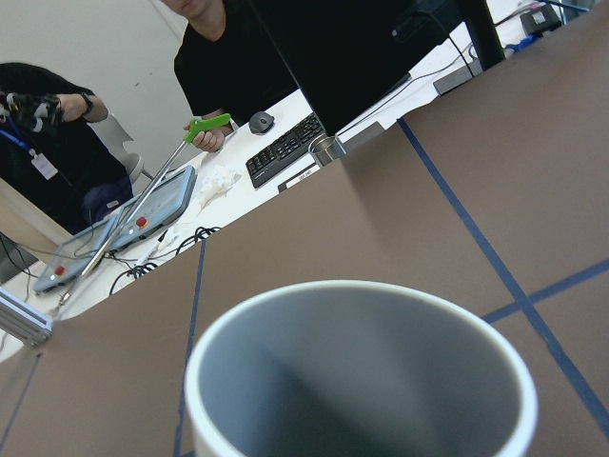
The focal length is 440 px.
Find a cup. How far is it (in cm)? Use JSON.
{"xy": [341, 367], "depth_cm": 15.7}
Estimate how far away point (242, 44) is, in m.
1.462
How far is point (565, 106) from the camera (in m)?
0.527
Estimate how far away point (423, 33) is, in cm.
73.3
